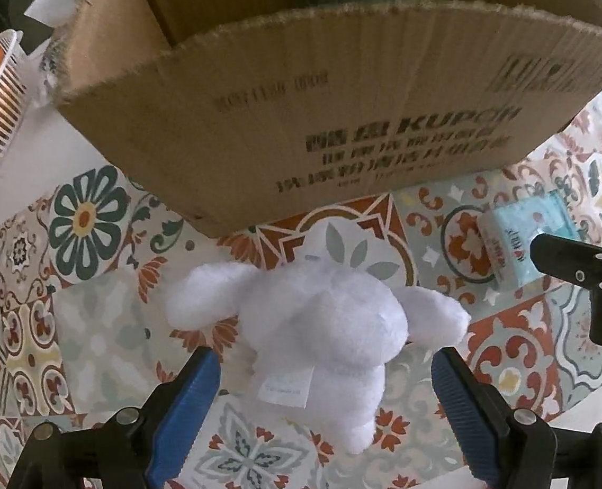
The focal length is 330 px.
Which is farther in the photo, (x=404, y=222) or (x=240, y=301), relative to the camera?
(x=404, y=222)

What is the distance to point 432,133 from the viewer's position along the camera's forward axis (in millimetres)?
131

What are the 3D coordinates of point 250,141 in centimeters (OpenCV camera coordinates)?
(-1.8, -3.6, 10.8)

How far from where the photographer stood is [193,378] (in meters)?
0.10

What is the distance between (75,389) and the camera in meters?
0.19

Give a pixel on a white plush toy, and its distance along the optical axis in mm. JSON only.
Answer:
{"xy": [324, 324], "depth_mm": 111}

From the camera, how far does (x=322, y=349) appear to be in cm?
10.9

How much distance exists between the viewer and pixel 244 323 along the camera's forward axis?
5.83 inches

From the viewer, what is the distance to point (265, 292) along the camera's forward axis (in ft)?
0.47

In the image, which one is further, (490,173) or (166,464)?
(490,173)

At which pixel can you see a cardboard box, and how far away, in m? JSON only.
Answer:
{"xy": [330, 118], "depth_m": 0.106}

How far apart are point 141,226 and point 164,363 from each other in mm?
97

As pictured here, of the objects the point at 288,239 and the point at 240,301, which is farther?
the point at 288,239

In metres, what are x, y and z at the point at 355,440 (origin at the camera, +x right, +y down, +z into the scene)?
(0.022, 0.083, 0.118)

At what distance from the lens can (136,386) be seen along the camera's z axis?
0.19 m

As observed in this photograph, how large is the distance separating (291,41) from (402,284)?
0.528ft

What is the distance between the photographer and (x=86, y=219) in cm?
22.1

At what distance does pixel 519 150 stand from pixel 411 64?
0.14 m

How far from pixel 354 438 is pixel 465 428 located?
57 mm
